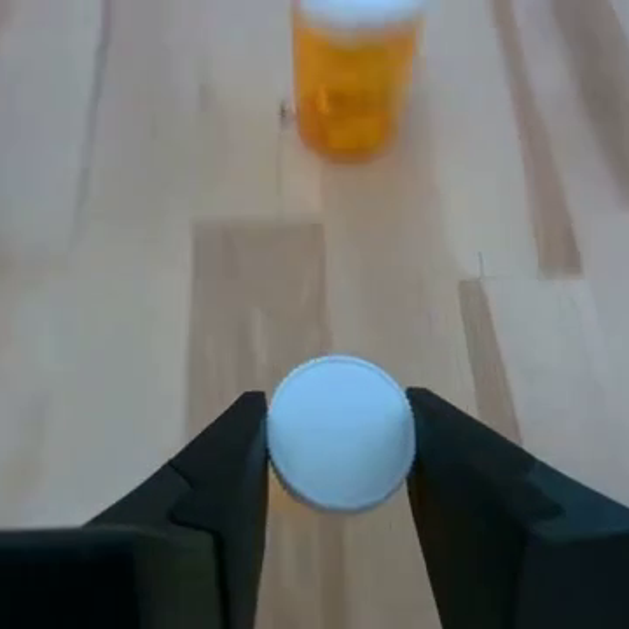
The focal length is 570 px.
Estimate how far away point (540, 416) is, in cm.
17.4
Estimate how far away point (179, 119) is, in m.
0.22
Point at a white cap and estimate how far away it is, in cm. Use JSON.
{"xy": [339, 411], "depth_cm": 9.7}
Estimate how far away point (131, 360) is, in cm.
18.5
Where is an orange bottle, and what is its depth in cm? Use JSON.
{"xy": [355, 35], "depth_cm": 16.0}
